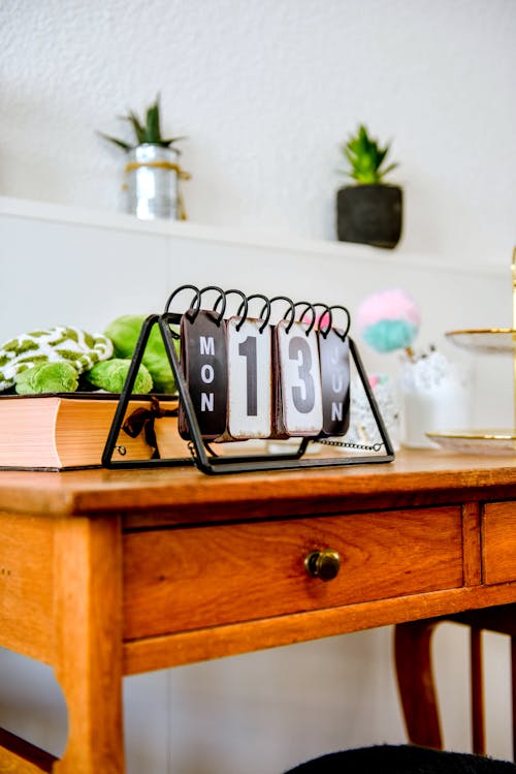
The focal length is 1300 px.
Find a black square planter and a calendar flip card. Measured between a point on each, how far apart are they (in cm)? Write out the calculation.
Black square planter: pixel (369, 214), depth ≈ 166.1 cm
Calendar flip card: pixel (204, 371), depth ≈ 108.4 cm
Gap across the image ≈ 27.9 cm
Depth gap = 166.1 - 108.4 = 57.7 cm
Straight-line distance = √(gap across the image² + depth gap²) = √(27.9² + 57.7²) = 64.1 cm
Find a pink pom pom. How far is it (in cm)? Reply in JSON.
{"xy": [387, 309], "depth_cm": 147.0}
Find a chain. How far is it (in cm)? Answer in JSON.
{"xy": [351, 445], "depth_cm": 119.0}
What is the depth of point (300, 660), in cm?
162.2
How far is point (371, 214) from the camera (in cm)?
166.1
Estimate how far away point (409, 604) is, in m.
1.09
